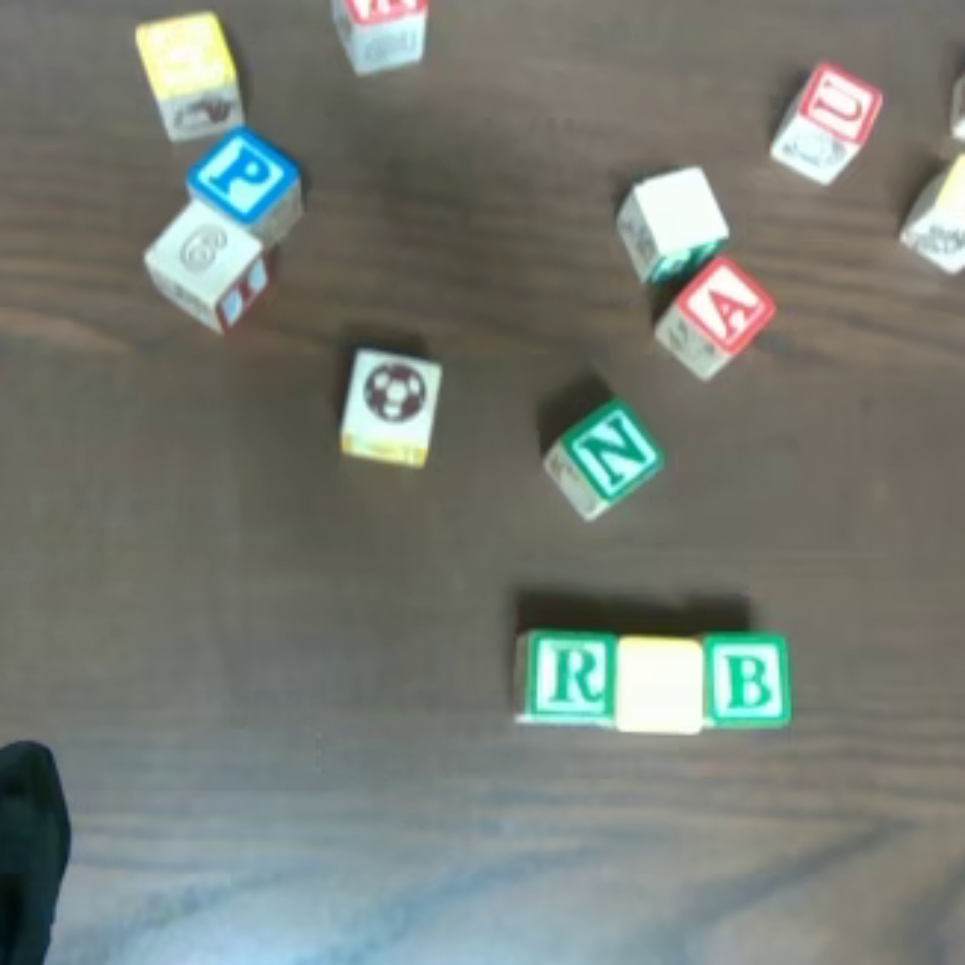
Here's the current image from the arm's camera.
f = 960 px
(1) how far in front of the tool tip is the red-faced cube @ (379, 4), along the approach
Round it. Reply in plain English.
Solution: The along-axis distance from the fingertips to the red-faced cube @ (379, 4) works out to 33 cm.
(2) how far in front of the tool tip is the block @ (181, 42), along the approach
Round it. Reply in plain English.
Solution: The along-axis distance from the fingertips to the block @ (181, 42) works out to 31 cm.
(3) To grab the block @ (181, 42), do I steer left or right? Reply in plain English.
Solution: The block @ (181, 42) is positioned to the gripper's left.
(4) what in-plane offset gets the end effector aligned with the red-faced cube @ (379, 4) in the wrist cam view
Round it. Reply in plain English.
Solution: Centering the claw on the red-faced cube @ (379, 4) means moving it 5 cm to the left and 7 cm up.
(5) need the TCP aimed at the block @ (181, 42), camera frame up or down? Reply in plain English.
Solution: To point right at the block @ (181, 42), the image-frame shift for the gripper is up.
